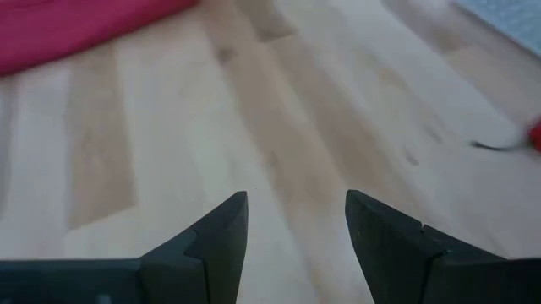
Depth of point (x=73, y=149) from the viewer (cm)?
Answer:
20.7 cm
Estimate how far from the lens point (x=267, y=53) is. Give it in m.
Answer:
0.247 m
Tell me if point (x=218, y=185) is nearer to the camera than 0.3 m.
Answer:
Yes
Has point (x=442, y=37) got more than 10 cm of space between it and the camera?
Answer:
Yes
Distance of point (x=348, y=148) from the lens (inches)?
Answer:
7.5 in
